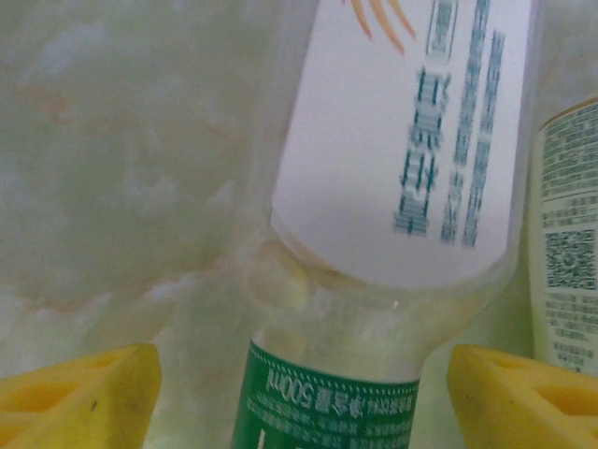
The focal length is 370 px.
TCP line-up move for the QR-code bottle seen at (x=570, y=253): 3.0 in right, then 0.5 in up
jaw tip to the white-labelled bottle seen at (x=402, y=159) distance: 2.1 in
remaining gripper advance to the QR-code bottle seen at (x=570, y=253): 0.8 in
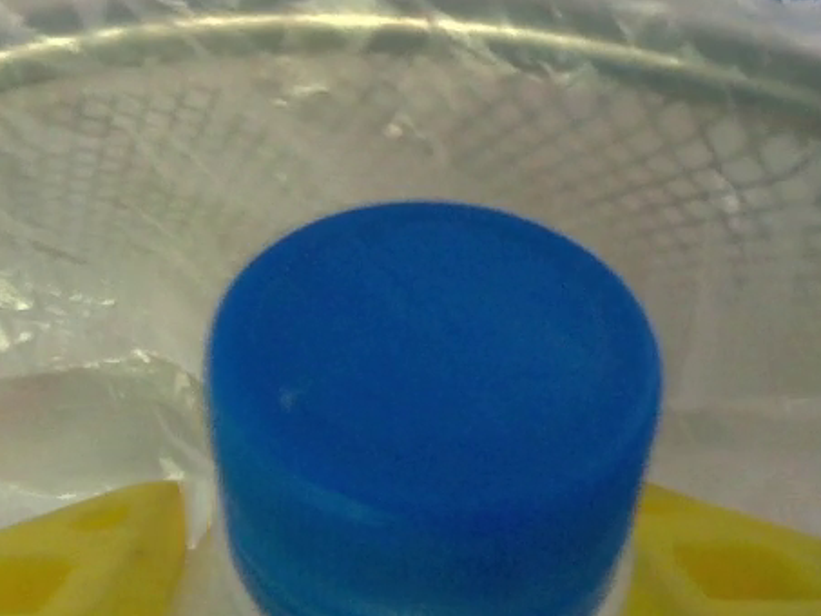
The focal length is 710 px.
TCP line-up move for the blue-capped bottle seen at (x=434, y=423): 0.2 in right, then 1.4 in up
